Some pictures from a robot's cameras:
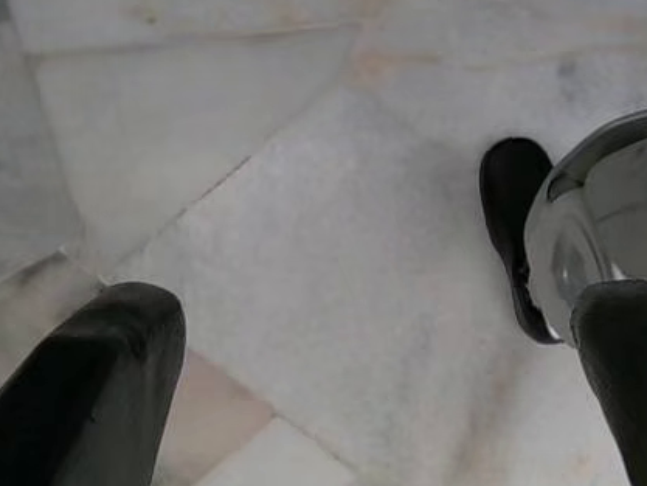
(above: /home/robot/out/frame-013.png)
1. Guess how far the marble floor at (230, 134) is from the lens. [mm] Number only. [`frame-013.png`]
616
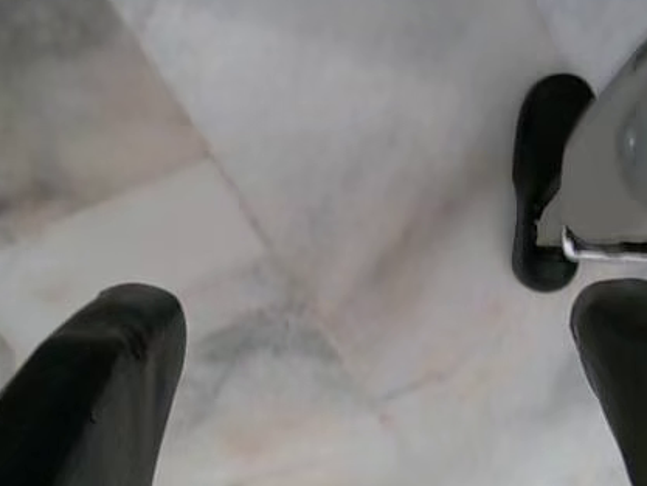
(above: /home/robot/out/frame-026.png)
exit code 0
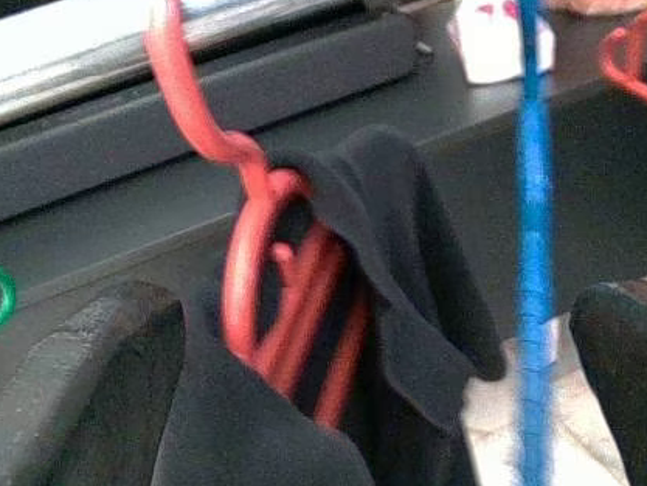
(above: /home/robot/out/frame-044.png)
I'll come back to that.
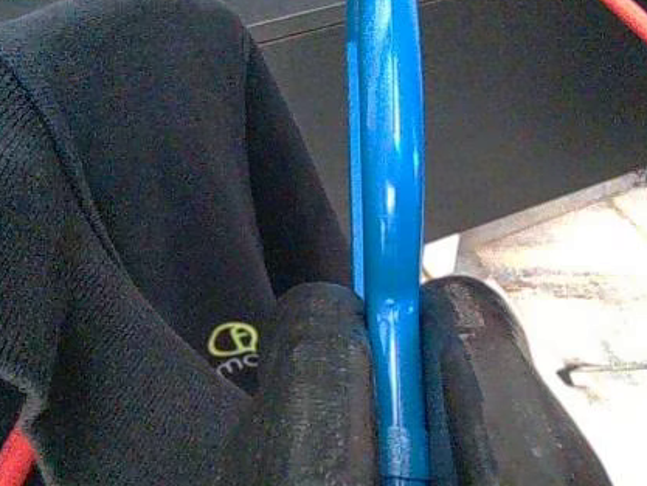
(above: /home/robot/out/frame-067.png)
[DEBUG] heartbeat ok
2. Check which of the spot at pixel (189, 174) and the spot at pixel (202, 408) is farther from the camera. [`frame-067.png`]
spot at pixel (189, 174)
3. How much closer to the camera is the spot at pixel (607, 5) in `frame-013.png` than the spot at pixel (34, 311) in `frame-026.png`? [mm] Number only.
101
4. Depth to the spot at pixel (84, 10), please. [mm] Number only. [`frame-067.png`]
152
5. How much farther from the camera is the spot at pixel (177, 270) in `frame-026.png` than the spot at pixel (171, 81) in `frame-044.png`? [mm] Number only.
460
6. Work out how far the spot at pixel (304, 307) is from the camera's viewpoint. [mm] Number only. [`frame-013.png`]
629
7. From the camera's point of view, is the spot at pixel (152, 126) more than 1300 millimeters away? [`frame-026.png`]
no
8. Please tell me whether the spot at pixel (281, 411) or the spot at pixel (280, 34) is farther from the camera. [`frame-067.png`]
spot at pixel (280, 34)
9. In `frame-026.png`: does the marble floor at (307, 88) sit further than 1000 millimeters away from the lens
no
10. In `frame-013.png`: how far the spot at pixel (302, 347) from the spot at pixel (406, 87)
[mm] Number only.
270
